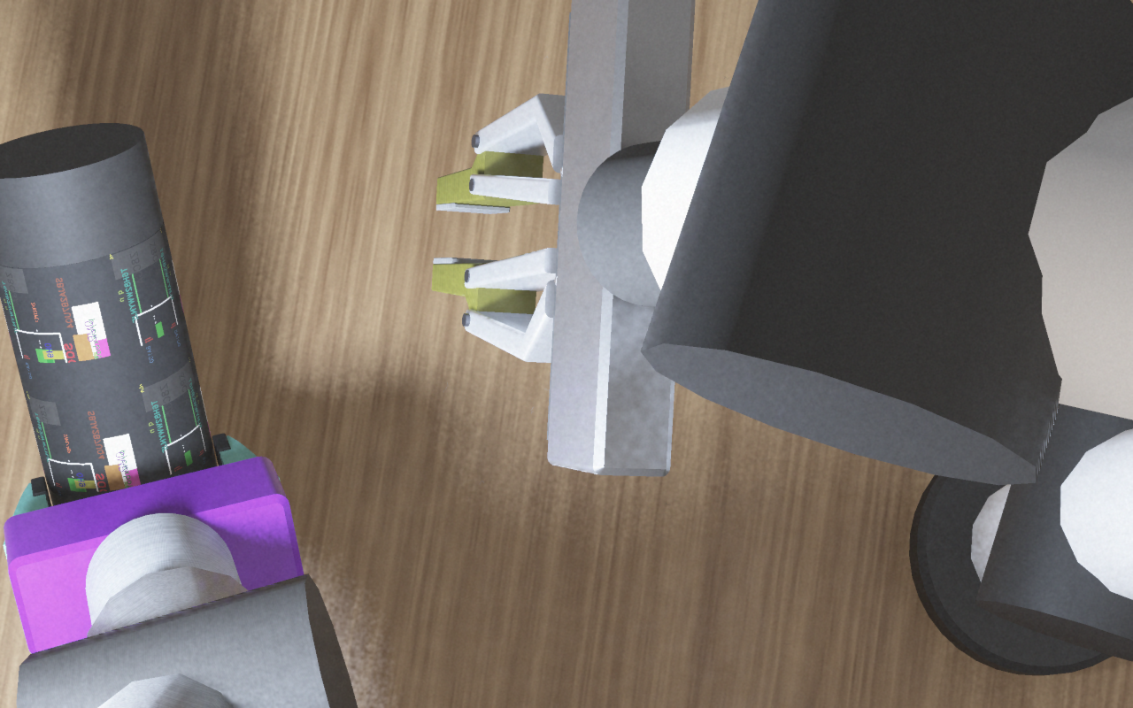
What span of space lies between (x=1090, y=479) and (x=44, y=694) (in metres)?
0.414

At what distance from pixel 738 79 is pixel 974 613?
2.059 feet

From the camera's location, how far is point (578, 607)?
112.4 cm

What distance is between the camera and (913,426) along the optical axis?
0.486 meters

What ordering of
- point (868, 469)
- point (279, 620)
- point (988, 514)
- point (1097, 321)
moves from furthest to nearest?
point (868, 469) → point (988, 514) → point (279, 620) → point (1097, 321)

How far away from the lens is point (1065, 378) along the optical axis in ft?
1.597

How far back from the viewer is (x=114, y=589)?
32.70 inches

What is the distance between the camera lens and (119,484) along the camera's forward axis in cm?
96.5

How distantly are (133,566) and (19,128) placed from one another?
407mm

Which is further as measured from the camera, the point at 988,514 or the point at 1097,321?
the point at 988,514

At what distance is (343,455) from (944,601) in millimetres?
314

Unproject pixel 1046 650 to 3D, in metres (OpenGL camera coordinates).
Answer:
(0.237, -0.146, -1.084)

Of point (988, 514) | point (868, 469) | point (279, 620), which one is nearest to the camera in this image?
point (279, 620)

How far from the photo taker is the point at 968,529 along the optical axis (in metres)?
1.094

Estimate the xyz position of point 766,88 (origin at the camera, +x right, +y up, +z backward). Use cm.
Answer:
(4.5, 5.9, -49.3)

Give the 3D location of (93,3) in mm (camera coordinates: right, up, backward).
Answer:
(-254, 188, -1178)

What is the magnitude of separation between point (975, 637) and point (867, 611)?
6.2cm

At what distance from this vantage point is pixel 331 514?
3.717ft

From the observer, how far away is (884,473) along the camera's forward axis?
3.720 feet

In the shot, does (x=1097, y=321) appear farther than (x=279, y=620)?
No

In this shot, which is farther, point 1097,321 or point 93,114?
point 93,114

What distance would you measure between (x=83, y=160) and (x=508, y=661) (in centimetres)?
35.4

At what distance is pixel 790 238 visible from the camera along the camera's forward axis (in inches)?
18.61
